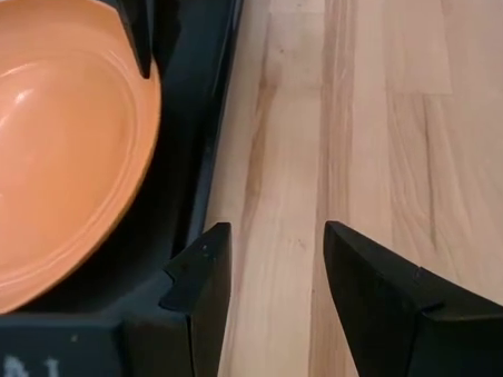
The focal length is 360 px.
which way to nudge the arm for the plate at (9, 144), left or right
left
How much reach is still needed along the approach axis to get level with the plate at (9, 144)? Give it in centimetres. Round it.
around 16 cm
